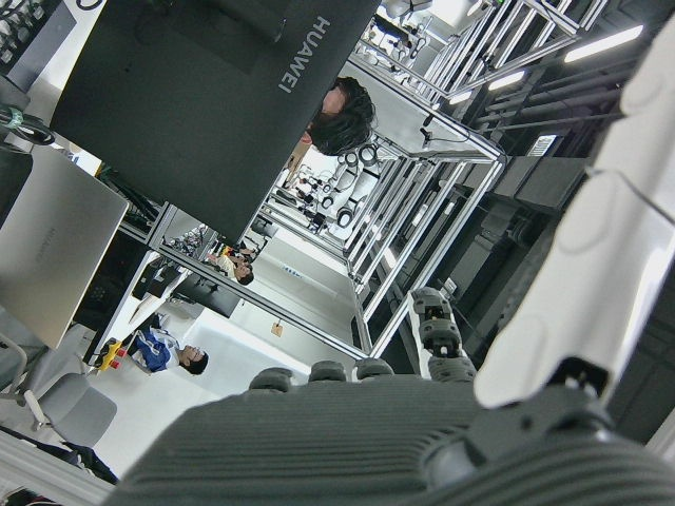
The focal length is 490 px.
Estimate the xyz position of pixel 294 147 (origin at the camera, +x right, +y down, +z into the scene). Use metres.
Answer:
(-0.061, -0.150, 0.670)

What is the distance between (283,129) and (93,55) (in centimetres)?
27.9

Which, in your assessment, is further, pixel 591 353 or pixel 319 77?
pixel 319 77

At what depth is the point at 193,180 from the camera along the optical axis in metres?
0.676

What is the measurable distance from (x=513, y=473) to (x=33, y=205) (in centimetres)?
96.5

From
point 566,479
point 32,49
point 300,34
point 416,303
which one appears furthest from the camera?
point 32,49

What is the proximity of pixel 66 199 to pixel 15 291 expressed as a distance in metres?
0.242

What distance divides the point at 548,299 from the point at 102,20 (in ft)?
2.449

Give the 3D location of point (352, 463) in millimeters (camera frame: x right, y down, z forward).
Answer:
(2, 37, 88)

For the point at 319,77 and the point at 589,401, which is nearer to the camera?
the point at 589,401

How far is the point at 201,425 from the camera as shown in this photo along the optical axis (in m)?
0.098

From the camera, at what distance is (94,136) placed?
0.681 metres

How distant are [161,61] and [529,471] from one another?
2.314 feet

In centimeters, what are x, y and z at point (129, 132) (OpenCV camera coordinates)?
(-28.9, -17.1, 67.4)

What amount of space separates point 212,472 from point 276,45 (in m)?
0.645

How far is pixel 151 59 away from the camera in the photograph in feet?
2.162

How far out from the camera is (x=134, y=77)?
0.664 m

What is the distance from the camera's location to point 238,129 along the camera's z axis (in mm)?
662

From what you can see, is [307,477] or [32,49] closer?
[307,477]

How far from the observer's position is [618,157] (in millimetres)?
91

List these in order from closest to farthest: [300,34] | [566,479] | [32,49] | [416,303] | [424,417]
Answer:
[566,479]
[424,417]
[416,303]
[300,34]
[32,49]

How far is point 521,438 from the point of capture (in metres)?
0.083

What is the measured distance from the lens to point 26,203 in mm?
854
